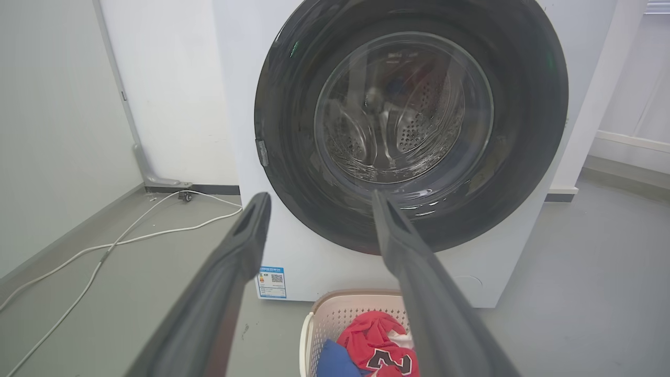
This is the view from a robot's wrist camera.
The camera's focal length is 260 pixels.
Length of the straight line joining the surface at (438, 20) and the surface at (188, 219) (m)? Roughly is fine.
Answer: Around 1.08 m, point to point.
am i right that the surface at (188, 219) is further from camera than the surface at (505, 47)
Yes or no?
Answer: Yes
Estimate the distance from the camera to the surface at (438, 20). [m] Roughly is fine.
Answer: It's 0.35 m away.
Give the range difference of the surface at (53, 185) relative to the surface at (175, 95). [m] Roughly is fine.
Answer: -0.25 m, approximately.
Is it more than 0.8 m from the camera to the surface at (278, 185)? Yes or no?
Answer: No
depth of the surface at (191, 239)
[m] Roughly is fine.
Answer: It's about 0.93 m away.
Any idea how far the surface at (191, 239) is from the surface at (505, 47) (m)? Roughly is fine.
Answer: They're about 1.03 m apart.
